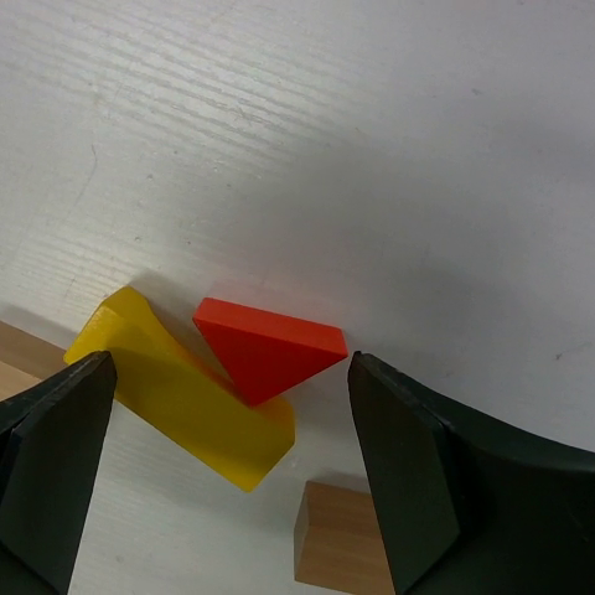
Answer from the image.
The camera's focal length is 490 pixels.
<question>Which of the image's two halves, right or left, should you print if you want the yellow block at pixel <190, 403> out of the print?</question>
<answer>right</answer>
<question>Which side, left or right, should the arm veer to deliberately nudge the yellow block at pixel <190, 403>?</question>
<answer>left</answer>
